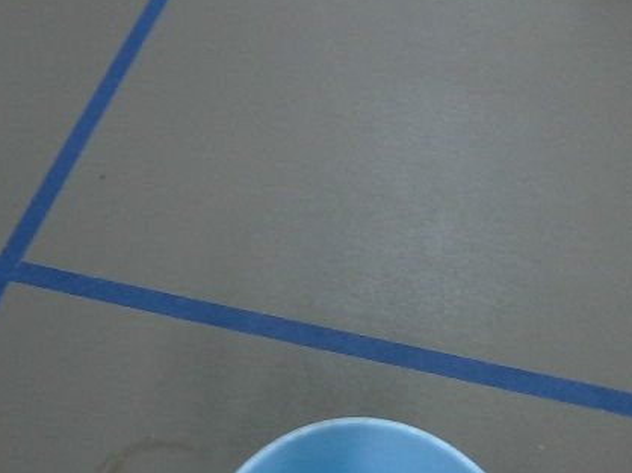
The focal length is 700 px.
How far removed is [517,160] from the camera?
34.1 cm

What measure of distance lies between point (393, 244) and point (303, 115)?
0.282 feet

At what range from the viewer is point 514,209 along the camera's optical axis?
324 millimetres

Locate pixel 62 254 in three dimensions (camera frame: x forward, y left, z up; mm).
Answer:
(299, 109, -8)

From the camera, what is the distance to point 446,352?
0.282m

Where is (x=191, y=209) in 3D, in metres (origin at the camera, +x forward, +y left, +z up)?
(0.315, 0.056, 0.012)

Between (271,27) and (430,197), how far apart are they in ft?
0.448

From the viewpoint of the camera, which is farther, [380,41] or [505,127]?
[380,41]

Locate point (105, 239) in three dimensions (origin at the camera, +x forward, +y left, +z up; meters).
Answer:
(0.304, 0.092, -0.001)

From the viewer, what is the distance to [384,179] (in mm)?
331

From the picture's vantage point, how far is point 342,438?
137 millimetres

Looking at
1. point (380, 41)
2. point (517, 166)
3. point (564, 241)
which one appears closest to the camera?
point (564, 241)

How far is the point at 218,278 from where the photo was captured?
29.6 cm

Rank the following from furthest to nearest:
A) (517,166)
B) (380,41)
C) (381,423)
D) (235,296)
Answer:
(380,41) → (517,166) → (235,296) → (381,423)

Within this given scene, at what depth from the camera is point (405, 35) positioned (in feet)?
1.273

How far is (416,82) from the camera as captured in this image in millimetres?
368

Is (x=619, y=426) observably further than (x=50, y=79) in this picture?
No

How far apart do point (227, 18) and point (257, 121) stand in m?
0.077

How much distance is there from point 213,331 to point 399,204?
4.12 inches

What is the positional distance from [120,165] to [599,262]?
0.222m

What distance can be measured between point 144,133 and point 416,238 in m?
0.140

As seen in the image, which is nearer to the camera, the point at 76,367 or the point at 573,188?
the point at 76,367

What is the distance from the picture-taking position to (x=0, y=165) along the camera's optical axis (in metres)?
0.324
